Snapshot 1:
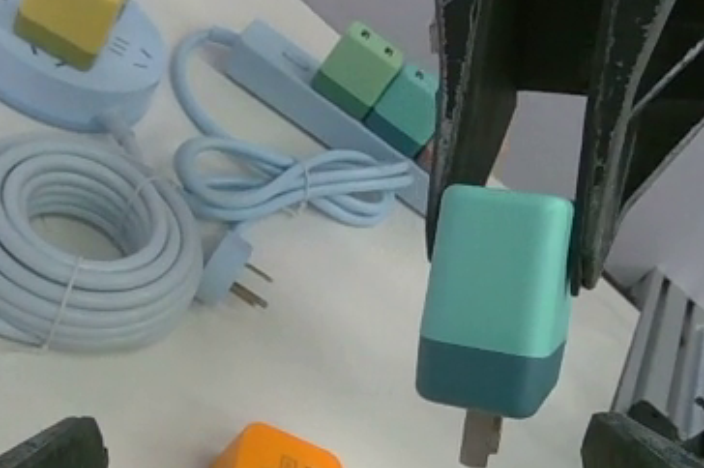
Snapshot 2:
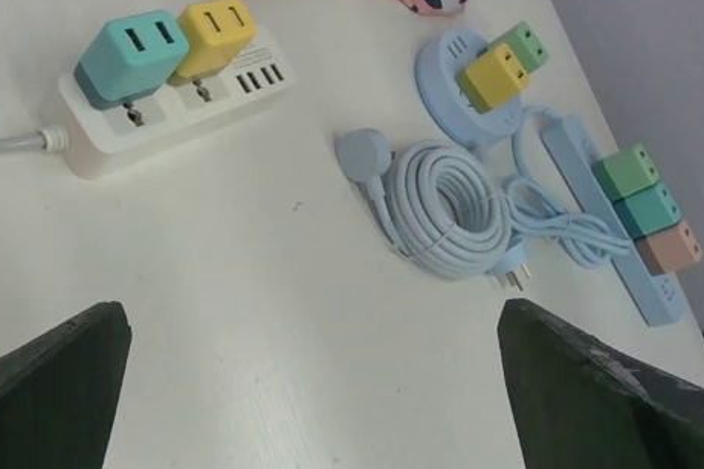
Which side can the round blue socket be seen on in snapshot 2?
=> Right.
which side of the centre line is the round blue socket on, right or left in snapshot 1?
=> Left.
